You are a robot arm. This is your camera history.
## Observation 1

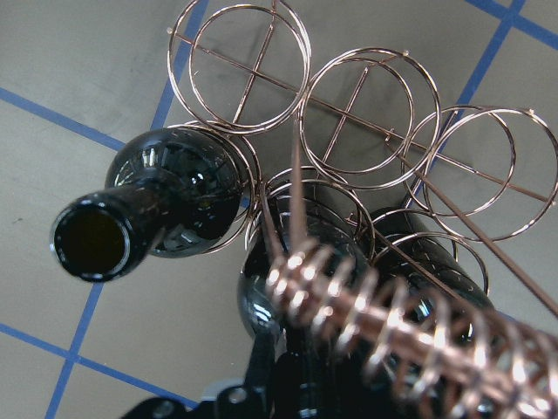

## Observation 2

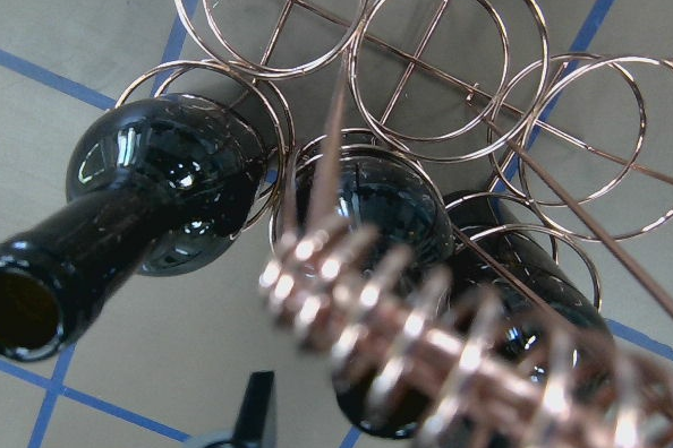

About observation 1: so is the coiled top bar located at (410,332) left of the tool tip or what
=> no
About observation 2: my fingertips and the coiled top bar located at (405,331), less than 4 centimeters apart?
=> no
